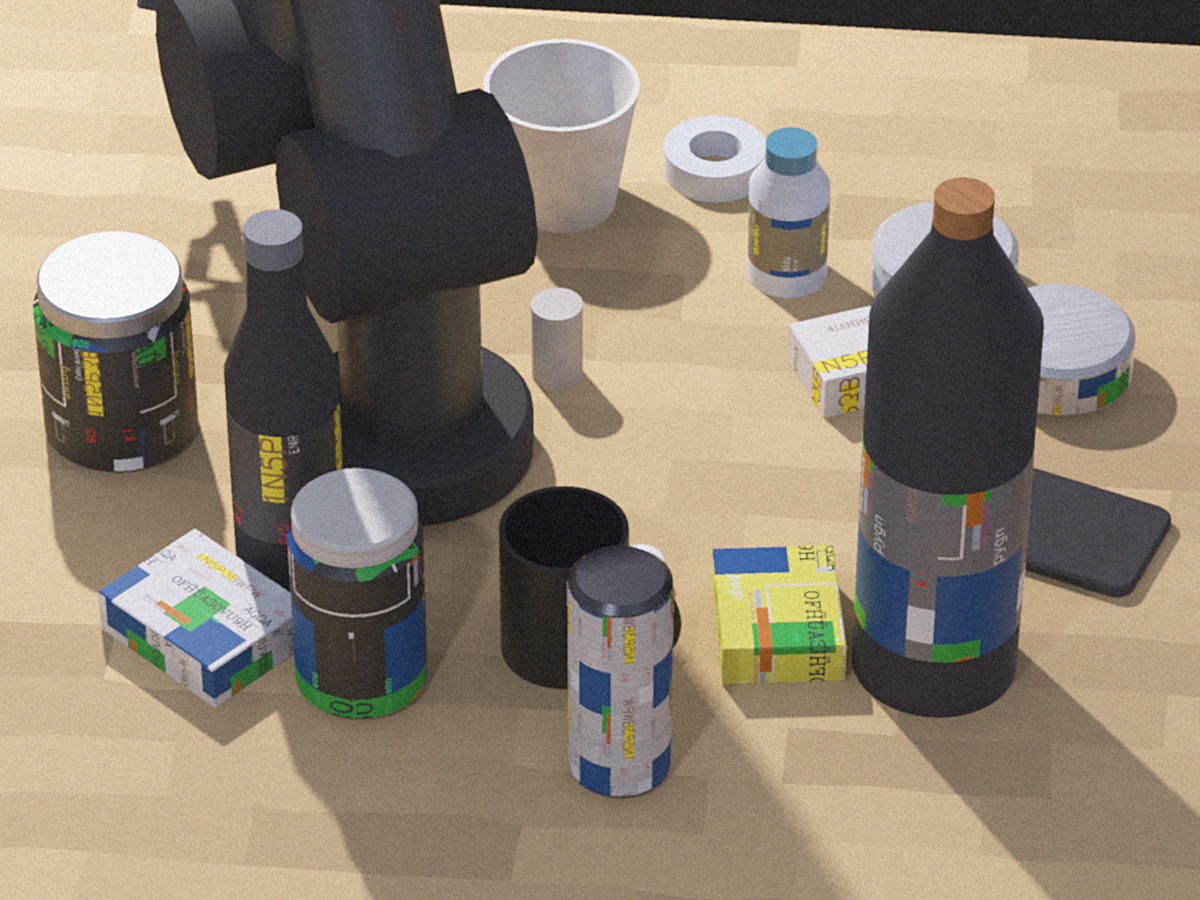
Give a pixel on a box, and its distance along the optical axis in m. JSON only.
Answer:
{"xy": [201, 617], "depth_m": 2.460}

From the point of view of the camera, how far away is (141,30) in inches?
114.83

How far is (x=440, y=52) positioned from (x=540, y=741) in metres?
0.37

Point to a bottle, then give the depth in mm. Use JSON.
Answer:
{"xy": [277, 396], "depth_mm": 2421}

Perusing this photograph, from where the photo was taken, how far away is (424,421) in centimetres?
254.2

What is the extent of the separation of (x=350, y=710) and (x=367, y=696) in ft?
0.04

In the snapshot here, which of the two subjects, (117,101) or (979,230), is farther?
(117,101)

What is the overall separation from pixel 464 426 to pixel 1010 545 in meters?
0.34

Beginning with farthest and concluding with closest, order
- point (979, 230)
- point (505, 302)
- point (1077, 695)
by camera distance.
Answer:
point (505, 302), point (1077, 695), point (979, 230)

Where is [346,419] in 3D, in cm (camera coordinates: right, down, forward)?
(-14.0, -1.7, 257.1)

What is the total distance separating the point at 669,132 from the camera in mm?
2803

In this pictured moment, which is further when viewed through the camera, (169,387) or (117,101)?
(117,101)

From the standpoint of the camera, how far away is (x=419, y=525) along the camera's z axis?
2401mm

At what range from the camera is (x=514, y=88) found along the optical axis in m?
2.76

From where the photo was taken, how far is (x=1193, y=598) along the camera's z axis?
8.246ft

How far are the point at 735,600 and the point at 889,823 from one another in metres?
0.16

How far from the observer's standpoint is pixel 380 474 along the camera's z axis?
2403 millimetres

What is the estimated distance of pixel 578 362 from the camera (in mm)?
2642

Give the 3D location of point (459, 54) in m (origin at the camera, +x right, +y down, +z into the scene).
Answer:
(-0.088, -0.247, 2.897)
